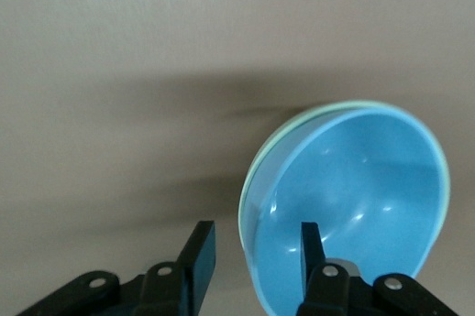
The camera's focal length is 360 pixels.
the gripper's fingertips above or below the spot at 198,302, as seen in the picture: above
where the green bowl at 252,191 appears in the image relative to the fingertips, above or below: above
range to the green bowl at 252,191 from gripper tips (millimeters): 35
